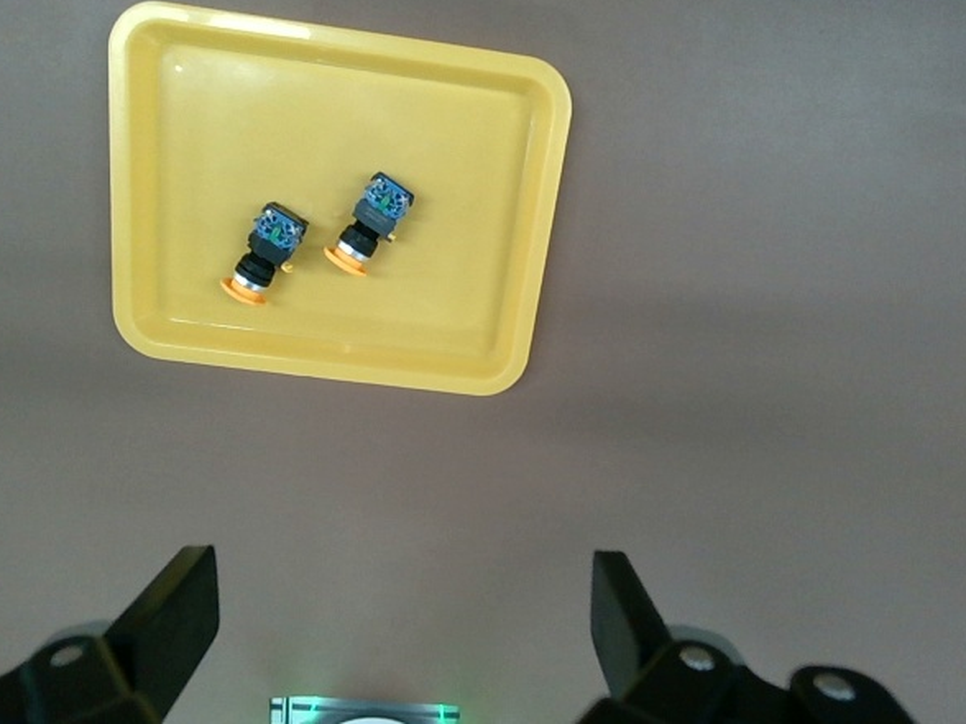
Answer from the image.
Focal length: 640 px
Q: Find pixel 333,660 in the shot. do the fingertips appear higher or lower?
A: higher
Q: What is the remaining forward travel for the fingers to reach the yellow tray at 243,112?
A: ~0.348 m
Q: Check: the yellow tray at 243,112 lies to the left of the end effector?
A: yes
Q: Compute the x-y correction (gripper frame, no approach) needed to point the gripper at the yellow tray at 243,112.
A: left 0.147 m and up 0.190 m
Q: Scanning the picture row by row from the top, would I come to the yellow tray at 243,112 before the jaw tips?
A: yes
